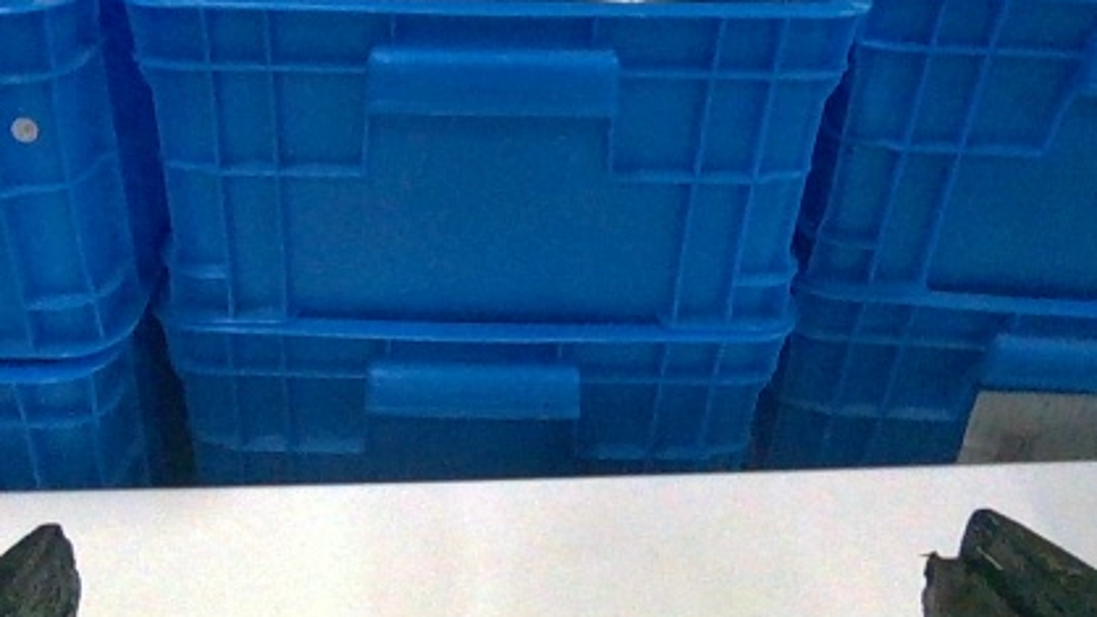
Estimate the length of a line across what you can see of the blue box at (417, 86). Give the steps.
Real span: about 29.1 cm
Opposite edges: (150, 86), (833, 86)
Span in pixels = 833 - 150 = 683 px
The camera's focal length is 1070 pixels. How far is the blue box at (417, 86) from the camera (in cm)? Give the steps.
Distance from the camera = focal length * real span / span in pixels = 1070 * 29.1 / 683 = 45.6 cm
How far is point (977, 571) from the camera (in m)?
0.097
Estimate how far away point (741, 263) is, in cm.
49.8
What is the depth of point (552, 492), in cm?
48.7
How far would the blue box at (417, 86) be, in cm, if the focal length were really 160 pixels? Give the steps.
Distance from the camera = focal length * real span / span in pixels = 160 * 29.1 / 683 = 6.8 cm
